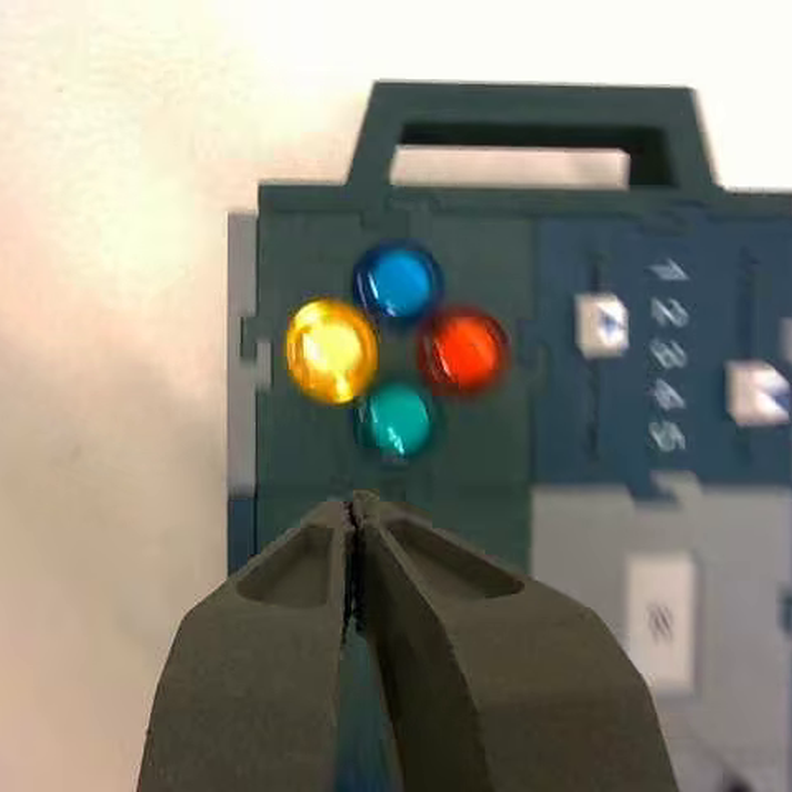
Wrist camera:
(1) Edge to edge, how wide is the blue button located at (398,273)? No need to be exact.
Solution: 3 cm
